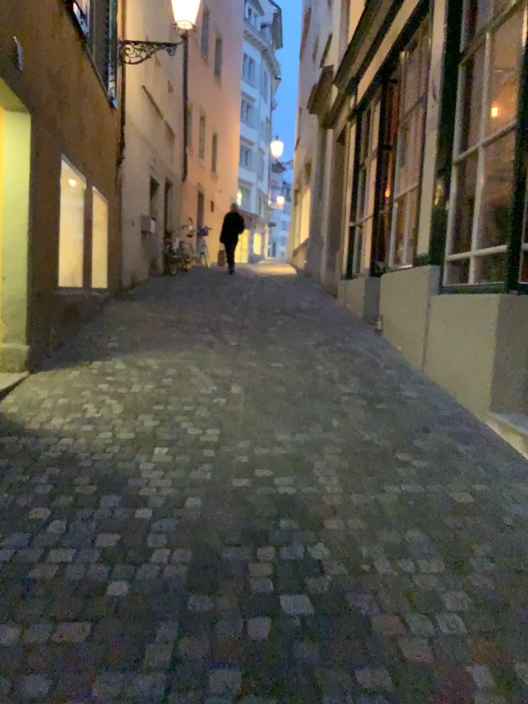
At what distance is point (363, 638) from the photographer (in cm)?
170

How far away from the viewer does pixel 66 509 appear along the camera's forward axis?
2.37 metres

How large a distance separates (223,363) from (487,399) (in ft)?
7.15

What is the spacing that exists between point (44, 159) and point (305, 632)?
4.25 metres

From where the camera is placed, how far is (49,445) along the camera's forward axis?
3018 millimetres

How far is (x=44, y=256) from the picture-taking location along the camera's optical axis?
15.8 feet

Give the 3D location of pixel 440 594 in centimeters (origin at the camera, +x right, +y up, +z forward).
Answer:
(57, -81, 190)

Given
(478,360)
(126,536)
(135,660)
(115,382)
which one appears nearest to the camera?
(135,660)

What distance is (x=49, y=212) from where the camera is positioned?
4.87 meters

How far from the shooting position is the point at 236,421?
11.6 ft

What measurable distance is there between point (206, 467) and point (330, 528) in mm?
775

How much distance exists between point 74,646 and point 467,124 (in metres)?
4.26

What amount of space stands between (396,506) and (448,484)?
352mm

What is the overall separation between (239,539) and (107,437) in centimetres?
125

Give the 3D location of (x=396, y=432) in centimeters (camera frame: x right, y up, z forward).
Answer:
(76, -50, 335)

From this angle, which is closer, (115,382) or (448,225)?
(115,382)

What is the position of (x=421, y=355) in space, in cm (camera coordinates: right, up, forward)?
(127, -8, 471)

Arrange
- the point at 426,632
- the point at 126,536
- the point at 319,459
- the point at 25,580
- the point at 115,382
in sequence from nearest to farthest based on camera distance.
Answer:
the point at 426,632 < the point at 25,580 < the point at 126,536 < the point at 319,459 < the point at 115,382

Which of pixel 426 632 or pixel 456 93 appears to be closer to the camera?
pixel 426 632

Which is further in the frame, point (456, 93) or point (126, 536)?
point (456, 93)

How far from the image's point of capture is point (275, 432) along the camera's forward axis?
11.1ft

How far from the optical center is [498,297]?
138 inches

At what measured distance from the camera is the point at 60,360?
4887 mm
